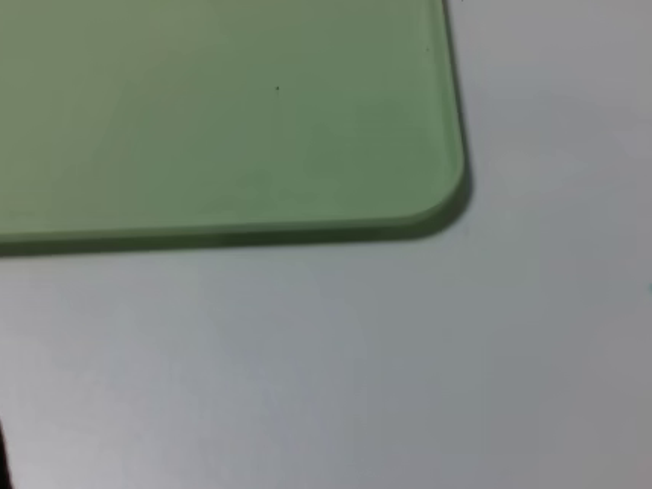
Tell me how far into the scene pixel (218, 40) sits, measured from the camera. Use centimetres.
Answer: 46.1 cm
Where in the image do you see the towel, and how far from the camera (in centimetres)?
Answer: not in the image
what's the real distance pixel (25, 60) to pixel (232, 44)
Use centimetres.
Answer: 10.2 cm
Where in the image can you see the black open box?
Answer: black open box not visible
